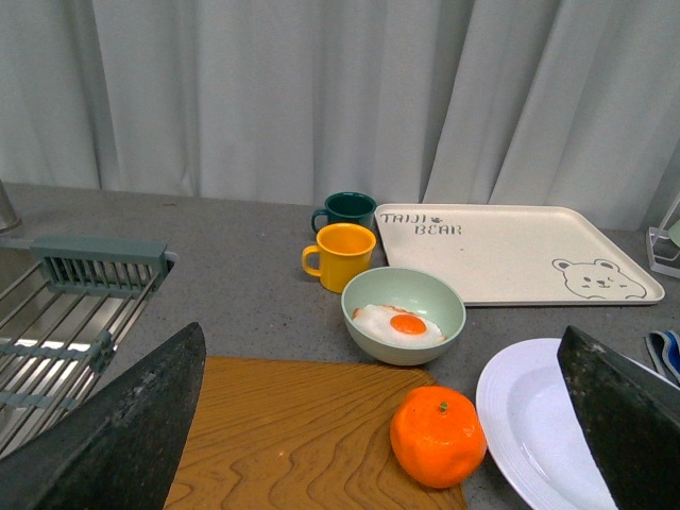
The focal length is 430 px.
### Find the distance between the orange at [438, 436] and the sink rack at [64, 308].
55.8 cm

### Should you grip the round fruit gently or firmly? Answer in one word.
Gently

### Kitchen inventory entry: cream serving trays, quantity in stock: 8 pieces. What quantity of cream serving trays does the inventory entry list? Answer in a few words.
8 pieces

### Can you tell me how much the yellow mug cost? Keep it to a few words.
Can't tell from the photo.

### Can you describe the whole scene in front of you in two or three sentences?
I'm looking at a grey countertop with a pale curtain behind it and a wooden board in the foreground. An orange fruit sits on the board beside a white plate, with a light green bowl holding a fried egg, a yellow mug and a dark green mug further back. A cream tray with a bear drawing lies at the back right, and a metal rack with grey-green plastic parts is over the sink on the left.

